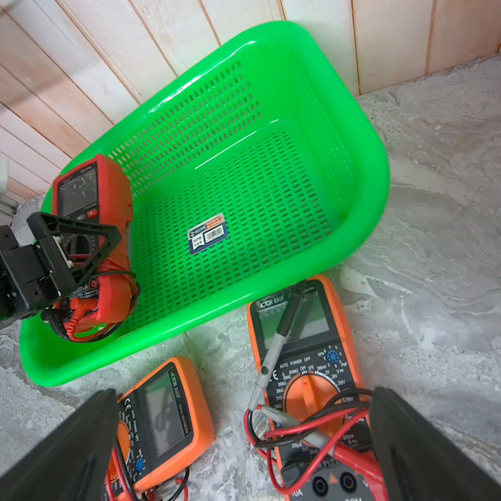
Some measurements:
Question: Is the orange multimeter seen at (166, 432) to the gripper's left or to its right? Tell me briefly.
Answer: For the orange multimeter seen at (166, 432), it's left.

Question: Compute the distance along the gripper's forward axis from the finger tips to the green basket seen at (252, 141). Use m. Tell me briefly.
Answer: Roughly 0.335 meters ahead of the tips.

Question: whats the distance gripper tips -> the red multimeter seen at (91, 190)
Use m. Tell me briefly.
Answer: The red multimeter seen at (91, 190) is 0.289 meters away.

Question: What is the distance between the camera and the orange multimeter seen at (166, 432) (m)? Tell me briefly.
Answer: Around 0.244 meters.

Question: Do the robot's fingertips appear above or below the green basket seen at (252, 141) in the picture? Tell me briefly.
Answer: In the picture, the robot's fingertips are below the green basket seen at (252, 141).

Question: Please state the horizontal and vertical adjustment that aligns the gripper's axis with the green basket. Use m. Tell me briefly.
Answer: Just 0.005 meters right and 0.038 meters up.

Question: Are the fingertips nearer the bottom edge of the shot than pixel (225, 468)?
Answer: No.

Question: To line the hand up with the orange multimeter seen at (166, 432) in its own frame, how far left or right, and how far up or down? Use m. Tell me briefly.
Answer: You'd move 0.070 meters left and 0.156 meters down.

